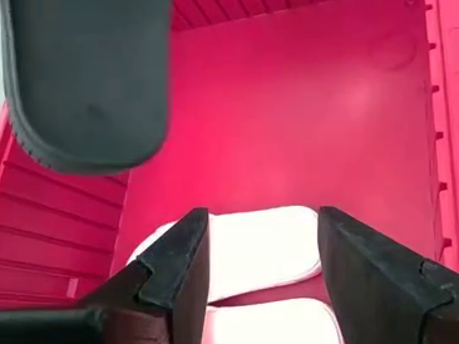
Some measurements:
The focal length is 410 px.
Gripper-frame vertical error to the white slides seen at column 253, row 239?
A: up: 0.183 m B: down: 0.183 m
B
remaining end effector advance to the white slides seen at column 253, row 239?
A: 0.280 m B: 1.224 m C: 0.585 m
A
